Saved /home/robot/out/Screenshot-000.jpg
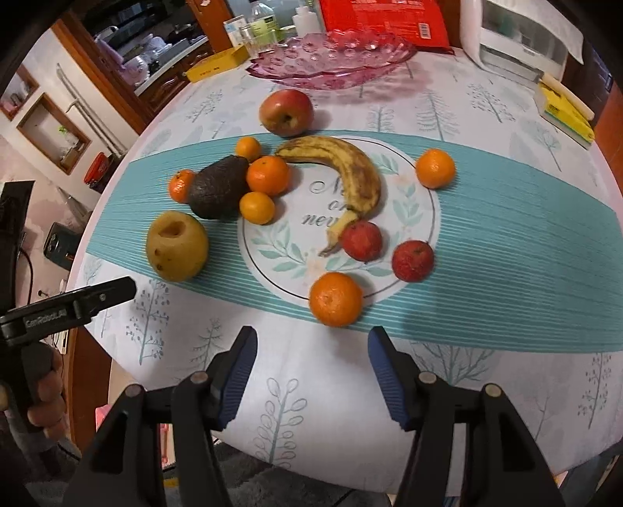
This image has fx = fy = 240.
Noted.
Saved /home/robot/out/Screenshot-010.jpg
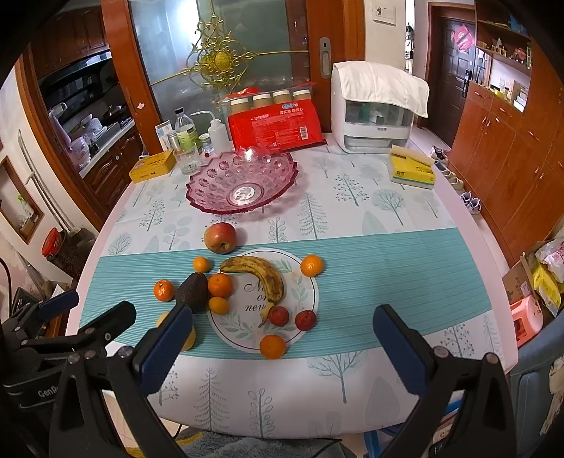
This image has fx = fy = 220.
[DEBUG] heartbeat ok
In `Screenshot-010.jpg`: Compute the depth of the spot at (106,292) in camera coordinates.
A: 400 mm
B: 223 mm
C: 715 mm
A
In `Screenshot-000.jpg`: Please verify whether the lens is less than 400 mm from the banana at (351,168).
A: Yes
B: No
A
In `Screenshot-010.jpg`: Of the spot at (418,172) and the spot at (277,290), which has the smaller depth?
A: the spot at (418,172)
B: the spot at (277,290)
B
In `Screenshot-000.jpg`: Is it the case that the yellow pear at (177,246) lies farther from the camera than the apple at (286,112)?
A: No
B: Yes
A
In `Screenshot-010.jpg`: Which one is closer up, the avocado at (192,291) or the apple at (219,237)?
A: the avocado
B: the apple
A
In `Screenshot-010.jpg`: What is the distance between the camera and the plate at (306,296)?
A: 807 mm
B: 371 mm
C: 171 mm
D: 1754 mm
B
